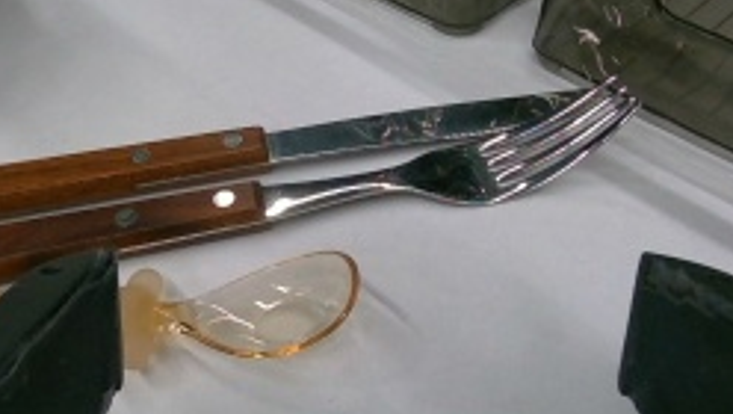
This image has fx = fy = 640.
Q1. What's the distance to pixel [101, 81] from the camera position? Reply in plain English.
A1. 22.1cm or so.

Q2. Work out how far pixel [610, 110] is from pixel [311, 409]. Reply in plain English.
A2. 12.1cm or so.

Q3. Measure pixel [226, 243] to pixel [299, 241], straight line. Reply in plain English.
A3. It's about 2.0cm.

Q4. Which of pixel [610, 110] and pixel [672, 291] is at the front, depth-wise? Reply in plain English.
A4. It's pixel [672, 291].

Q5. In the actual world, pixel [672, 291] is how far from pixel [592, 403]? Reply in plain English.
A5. I get 6.3cm.

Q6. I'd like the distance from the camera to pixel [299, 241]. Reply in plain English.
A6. The camera is 17.3cm from pixel [299, 241].

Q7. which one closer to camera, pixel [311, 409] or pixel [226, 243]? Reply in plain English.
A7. The nearer one is pixel [311, 409].

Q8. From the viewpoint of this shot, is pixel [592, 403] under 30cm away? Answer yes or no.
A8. Yes

